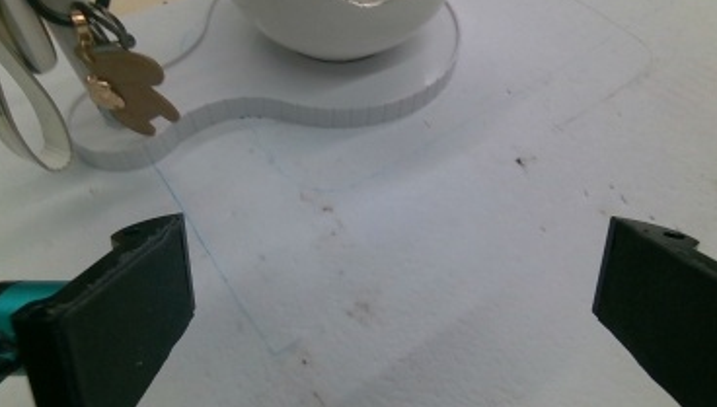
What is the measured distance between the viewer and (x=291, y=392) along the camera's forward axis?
0.555 feet

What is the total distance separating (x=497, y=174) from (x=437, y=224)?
2.00 inches

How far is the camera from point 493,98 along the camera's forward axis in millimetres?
270

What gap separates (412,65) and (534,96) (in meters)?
0.08

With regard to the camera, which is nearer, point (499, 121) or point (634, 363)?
point (634, 363)

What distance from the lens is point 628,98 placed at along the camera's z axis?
27.9 centimetres

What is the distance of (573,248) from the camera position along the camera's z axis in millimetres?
215

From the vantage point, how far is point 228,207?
0.21 m

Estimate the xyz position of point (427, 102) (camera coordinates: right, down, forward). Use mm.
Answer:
(43, -63, 263)

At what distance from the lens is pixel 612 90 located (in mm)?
283

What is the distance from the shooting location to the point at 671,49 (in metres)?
0.31

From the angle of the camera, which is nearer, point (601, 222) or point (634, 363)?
point (634, 363)

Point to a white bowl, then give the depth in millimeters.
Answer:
(341, 6), 198 millimeters

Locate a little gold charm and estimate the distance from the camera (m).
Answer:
(135, 92), 0.189 m

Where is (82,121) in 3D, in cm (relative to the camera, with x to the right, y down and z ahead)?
(-14.7, -4.4, 22.2)

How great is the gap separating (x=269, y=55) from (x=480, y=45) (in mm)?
147

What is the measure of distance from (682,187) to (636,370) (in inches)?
4.67

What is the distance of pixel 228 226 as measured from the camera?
0.21m

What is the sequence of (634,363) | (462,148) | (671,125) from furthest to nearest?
(671,125) → (462,148) → (634,363)
